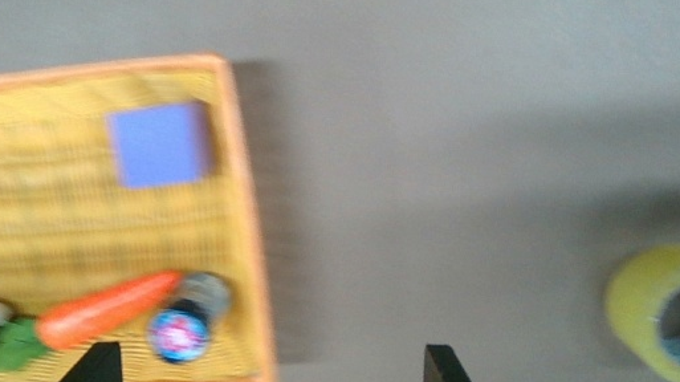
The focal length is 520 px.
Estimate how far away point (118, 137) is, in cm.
40.1
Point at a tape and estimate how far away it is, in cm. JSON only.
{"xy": [647, 287], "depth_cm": 42.3}
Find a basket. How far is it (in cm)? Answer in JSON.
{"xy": [49, 231], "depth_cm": 48.8}
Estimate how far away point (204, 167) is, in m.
0.42
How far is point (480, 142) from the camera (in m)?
0.45
